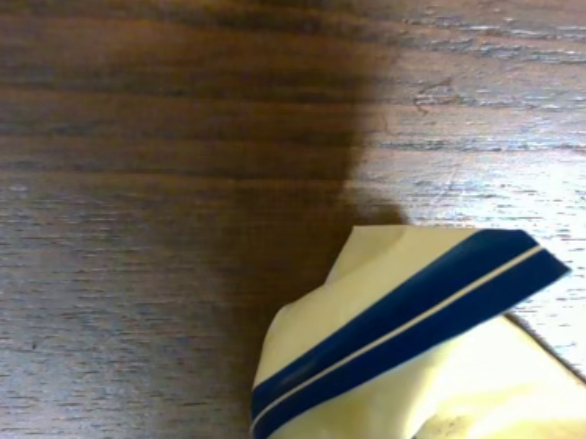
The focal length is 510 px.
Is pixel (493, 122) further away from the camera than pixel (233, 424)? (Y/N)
N
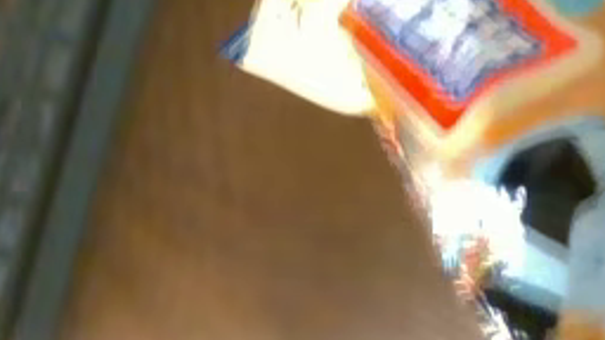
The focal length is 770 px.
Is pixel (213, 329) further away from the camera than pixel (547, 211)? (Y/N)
Y
